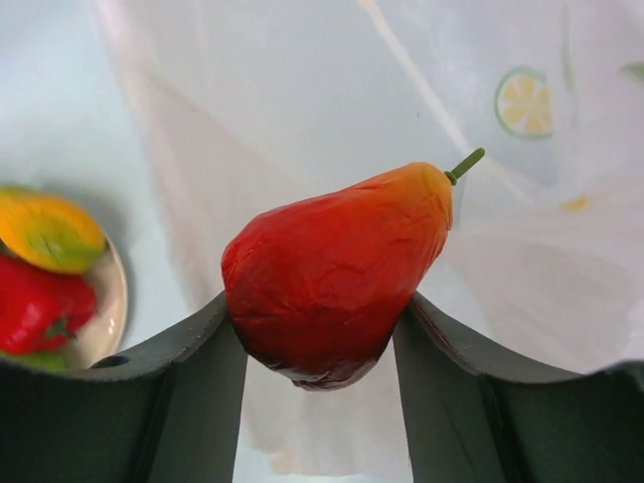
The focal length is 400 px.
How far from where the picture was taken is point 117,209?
0.384 meters

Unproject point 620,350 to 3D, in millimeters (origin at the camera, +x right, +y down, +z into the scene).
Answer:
(286, 105, 369)

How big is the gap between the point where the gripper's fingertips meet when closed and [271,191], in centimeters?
24.2

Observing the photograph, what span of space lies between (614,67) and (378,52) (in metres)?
0.226

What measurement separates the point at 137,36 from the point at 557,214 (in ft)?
1.465

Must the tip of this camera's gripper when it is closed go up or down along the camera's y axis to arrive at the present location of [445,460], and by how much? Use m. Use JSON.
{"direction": "down", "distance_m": 0.029}

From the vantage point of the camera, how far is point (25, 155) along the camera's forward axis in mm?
389

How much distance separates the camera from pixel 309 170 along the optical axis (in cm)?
37.7

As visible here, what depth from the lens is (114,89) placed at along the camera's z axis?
1.273ft

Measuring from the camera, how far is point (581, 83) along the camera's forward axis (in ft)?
1.232

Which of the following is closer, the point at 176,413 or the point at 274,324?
the point at 176,413

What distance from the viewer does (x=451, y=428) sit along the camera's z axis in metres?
0.078

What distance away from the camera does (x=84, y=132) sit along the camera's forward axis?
388mm

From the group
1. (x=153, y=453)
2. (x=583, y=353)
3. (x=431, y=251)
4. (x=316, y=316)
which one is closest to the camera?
(x=153, y=453)

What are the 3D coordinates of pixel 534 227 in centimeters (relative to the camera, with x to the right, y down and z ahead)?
(20.4, -1.3, 37.3)

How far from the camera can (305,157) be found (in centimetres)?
37.7

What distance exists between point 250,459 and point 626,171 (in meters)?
0.458

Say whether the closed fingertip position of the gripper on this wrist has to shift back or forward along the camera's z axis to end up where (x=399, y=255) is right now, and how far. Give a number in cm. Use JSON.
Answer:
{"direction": "back", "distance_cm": 3.8}

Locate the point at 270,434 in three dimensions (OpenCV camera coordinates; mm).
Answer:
(-50, 185, 376)

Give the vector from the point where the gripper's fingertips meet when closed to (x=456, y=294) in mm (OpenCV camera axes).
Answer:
(128, 33, 223)

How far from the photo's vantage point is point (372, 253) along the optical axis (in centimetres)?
10.7

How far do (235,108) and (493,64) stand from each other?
0.830 ft

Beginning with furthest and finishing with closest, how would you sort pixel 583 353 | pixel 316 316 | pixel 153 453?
pixel 583 353 → pixel 316 316 → pixel 153 453

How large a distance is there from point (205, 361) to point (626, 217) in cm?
43.0

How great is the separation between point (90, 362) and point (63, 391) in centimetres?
39.7

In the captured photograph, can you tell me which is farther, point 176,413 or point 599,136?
point 599,136
